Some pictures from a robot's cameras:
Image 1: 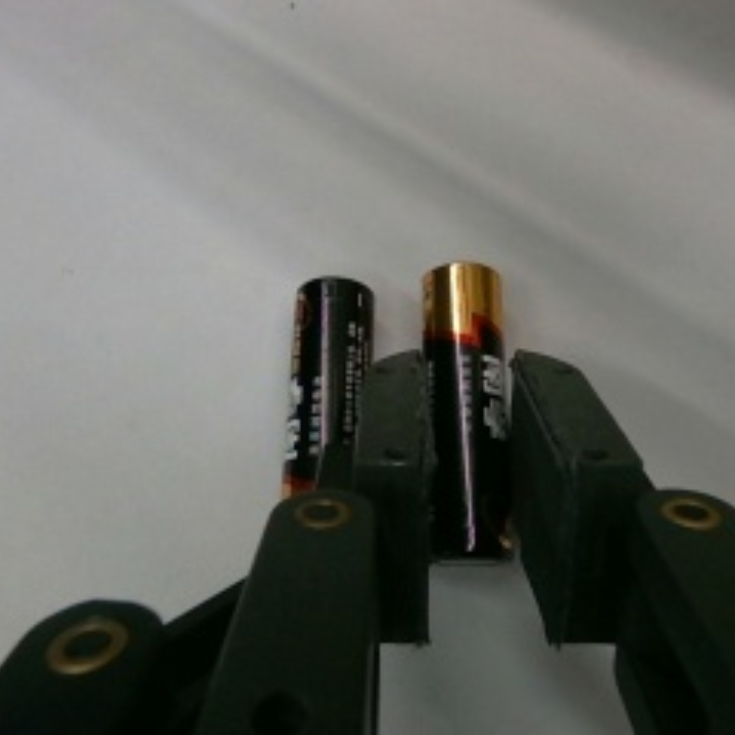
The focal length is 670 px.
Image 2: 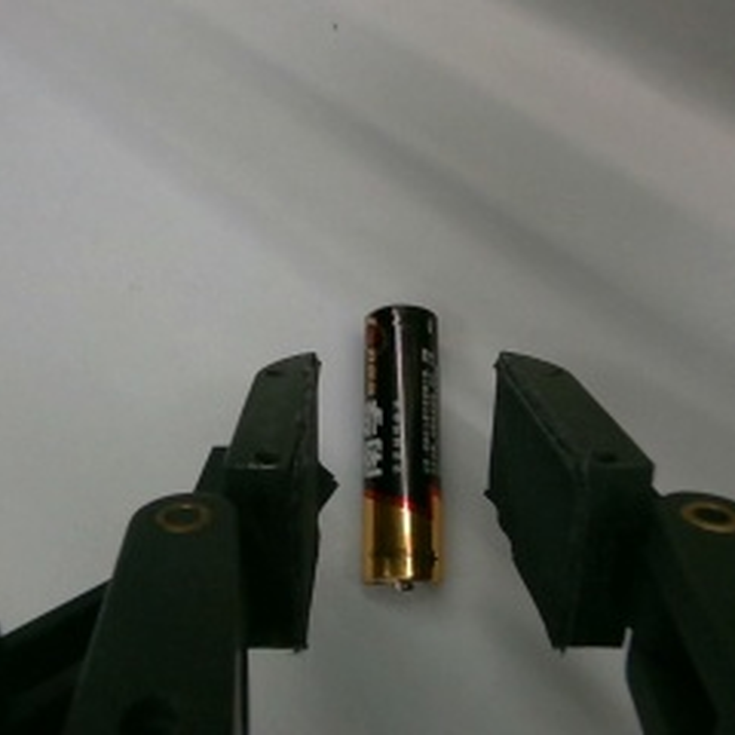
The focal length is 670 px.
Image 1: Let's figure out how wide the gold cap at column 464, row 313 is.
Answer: Roughly 1.1 cm.
